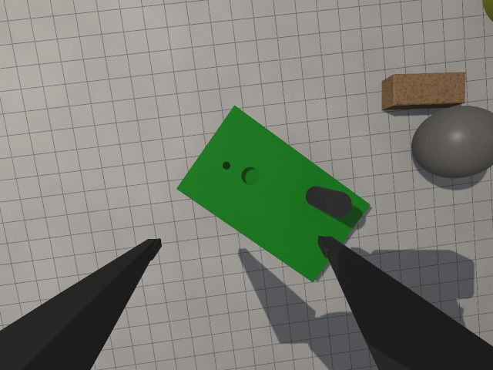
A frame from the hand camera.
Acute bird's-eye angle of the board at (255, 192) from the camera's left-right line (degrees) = 35
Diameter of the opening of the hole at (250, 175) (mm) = 15
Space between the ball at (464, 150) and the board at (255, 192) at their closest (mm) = 51
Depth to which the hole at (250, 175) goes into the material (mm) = 6
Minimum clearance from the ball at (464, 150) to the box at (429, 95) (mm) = 8
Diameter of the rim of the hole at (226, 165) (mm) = 7
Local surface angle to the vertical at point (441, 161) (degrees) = 25
